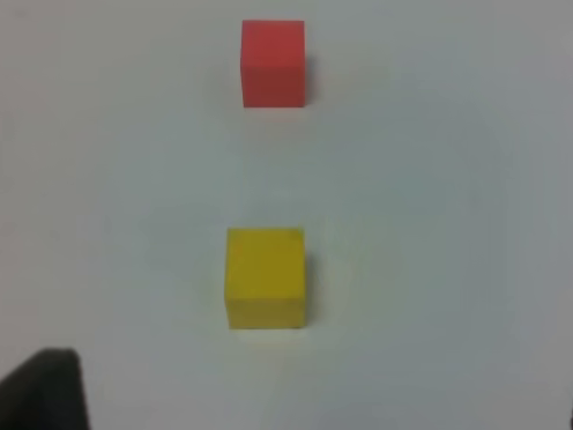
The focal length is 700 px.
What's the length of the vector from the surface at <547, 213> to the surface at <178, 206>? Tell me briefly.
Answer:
Going straight from the surface at <547, 213> to the surface at <178, 206> covers 22.0cm.
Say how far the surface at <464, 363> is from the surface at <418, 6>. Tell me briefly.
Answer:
Between the surface at <464, 363> and the surface at <418, 6>, the distance is 27.9cm.
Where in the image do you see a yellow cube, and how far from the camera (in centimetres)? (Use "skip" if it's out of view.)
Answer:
<265, 276>, 35.2cm
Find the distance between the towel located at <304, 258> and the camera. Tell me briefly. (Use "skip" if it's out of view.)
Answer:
skip
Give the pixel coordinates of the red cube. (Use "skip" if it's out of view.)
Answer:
<273, 60>
